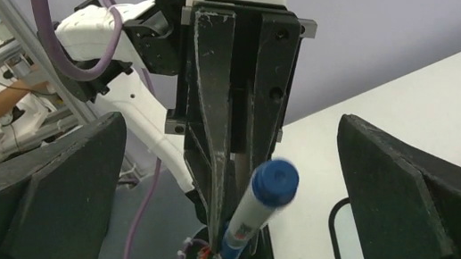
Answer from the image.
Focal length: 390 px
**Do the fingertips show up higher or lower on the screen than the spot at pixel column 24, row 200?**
higher

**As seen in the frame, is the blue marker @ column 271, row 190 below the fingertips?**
yes

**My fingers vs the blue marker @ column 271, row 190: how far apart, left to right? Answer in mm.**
10 right

